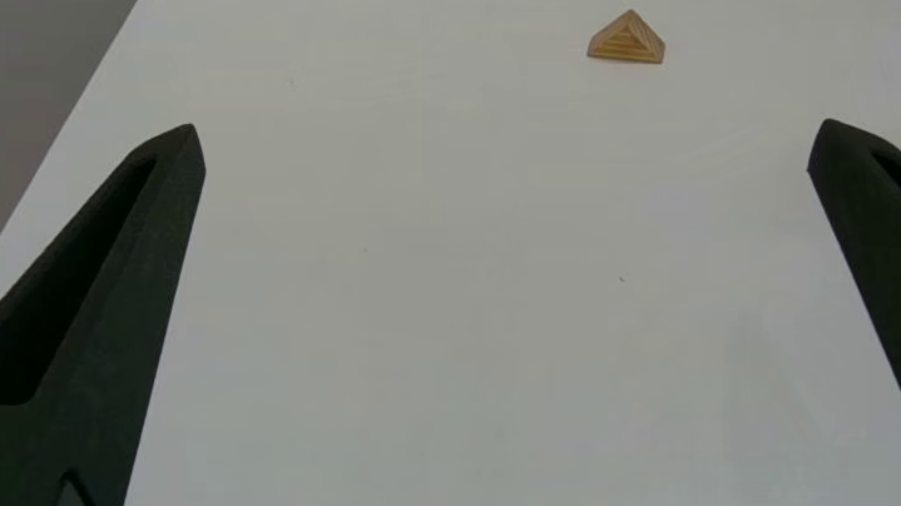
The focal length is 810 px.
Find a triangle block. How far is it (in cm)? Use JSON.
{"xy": [628, 41], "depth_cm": 51.7}
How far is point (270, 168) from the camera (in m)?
0.459
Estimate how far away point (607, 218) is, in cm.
41.2
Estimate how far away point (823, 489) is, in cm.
29.7
